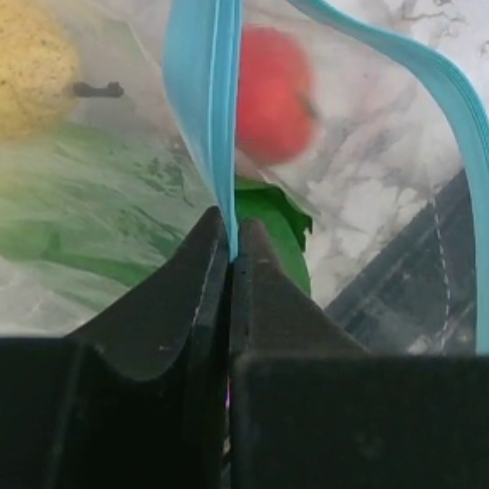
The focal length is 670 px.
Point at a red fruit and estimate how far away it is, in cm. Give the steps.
Pixel: (275, 116)
Edge pixels: (273, 164), (280, 31)
Size in the image = sqrt((280 - 273)^2 + (164 - 31)^2) = 133 px
True size ≈ 8.0 cm
Distance from the camera = focal length * true size / size in the image = 670 * 8.0 / 133 = 40.3 cm
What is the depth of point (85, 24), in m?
0.333
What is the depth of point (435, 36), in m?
0.468
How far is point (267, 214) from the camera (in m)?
0.258
